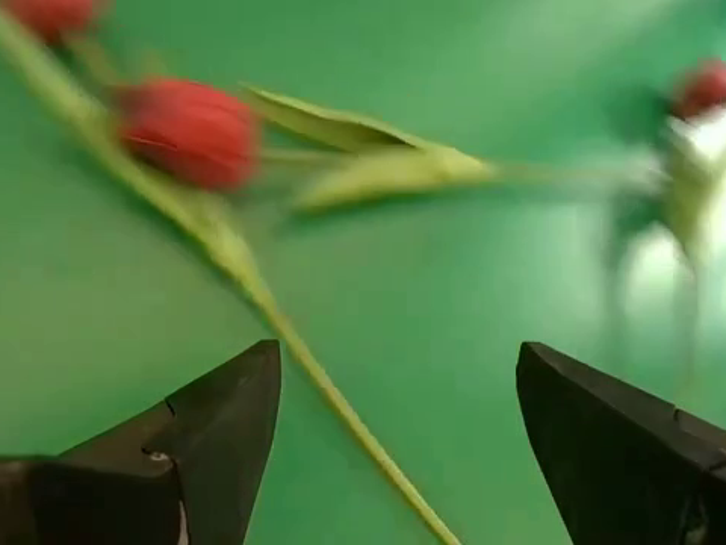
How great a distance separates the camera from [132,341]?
162mm

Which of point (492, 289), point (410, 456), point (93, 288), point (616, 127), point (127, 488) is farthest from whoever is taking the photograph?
point (616, 127)

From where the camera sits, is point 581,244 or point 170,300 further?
point 581,244

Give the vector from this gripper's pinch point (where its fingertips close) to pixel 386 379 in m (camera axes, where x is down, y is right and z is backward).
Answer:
(0.024, 0.005, -0.092)

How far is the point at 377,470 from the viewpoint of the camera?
191 millimetres

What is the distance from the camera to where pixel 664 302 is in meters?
0.297

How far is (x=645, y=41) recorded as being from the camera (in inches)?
14.13

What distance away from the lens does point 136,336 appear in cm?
16.3

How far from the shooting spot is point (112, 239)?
6.56 inches

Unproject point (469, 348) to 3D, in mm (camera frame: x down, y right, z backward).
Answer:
(35, 48, -224)

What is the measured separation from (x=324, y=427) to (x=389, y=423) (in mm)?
28

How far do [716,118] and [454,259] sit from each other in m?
0.239

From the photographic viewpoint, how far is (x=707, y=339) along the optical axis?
30.8 centimetres

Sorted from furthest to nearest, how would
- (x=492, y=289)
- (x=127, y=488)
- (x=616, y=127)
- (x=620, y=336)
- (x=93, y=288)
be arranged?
(x=616, y=127), (x=620, y=336), (x=492, y=289), (x=93, y=288), (x=127, y=488)

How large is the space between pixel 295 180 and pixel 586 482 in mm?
162

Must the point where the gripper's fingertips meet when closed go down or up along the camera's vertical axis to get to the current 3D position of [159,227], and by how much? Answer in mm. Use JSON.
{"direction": "up", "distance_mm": 36}

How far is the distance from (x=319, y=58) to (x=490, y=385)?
0.552ft

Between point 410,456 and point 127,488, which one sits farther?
point 410,456

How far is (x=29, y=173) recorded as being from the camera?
0.523ft

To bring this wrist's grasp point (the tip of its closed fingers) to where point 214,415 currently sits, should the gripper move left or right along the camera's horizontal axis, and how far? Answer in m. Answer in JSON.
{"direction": "left", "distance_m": 0.026}

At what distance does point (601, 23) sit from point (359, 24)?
0.195 m

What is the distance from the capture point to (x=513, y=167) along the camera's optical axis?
0.265 m

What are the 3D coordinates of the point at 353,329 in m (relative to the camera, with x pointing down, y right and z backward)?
(0.023, -0.004, -0.200)

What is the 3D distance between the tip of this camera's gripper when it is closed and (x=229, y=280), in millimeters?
92

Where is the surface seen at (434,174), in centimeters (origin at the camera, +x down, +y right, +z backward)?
(-4.7, 3.4, -23.7)

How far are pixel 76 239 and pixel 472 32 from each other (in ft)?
0.760

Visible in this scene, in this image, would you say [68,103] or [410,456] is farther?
[410,456]
